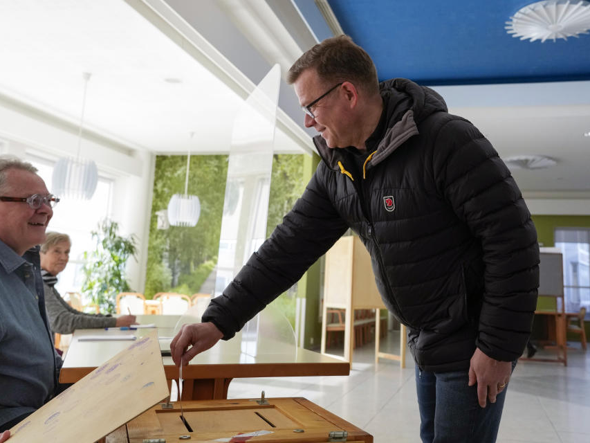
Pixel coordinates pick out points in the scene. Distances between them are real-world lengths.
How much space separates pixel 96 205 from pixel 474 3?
6389mm

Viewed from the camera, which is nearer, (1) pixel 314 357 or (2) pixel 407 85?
(2) pixel 407 85

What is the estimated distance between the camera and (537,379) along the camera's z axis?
19.4 ft

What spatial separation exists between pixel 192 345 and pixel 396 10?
444cm

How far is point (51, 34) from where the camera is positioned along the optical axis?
4.95 meters

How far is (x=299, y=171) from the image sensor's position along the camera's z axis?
835 centimetres

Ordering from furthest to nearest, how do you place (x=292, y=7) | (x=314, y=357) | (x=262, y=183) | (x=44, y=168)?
1. (x=44, y=168)
2. (x=292, y=7)
3. (x=262, y=183)
4. (x=314, y=357)

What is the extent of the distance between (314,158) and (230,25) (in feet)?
11.9

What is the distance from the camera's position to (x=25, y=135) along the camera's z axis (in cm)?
683

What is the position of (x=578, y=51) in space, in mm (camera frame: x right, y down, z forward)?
(2957, -1771, 5732)

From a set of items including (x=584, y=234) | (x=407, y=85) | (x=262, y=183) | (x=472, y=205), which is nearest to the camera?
(x=472, y=205)

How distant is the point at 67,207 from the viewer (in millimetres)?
7895

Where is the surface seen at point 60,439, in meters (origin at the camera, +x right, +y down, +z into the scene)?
(-0.31, 0.29, 0.72)

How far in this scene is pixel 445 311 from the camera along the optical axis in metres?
1.23

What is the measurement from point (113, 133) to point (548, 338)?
26.8ft

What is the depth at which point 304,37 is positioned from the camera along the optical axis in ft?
17.6

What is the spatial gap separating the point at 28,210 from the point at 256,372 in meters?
0.83

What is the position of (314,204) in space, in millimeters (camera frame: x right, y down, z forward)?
(54, -47, 1530)

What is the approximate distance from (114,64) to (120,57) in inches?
7.7

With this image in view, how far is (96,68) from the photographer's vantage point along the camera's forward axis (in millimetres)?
5672

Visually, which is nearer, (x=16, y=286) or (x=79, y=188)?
(x=16, y=286)

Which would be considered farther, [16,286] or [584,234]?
[584,234]

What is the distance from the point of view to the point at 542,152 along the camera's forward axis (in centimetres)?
863
